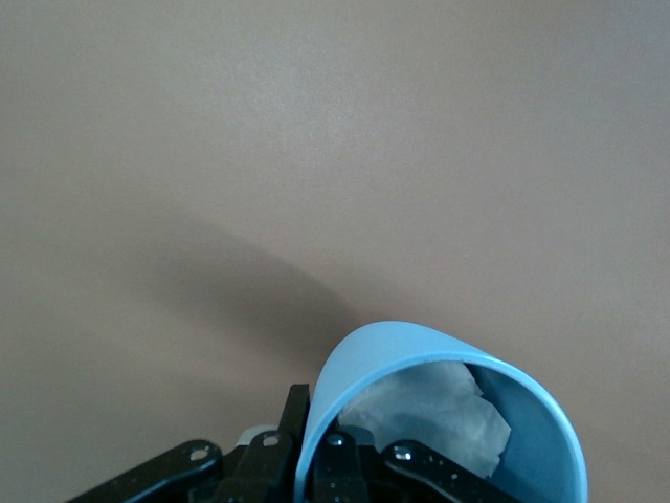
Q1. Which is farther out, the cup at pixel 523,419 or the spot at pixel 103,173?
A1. the spot at pixel 103,173

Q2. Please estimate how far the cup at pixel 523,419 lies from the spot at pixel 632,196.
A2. 0.180 m

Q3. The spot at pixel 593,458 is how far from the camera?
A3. 0.264 m

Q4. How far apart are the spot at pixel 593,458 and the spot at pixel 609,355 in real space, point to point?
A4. 0.071 m

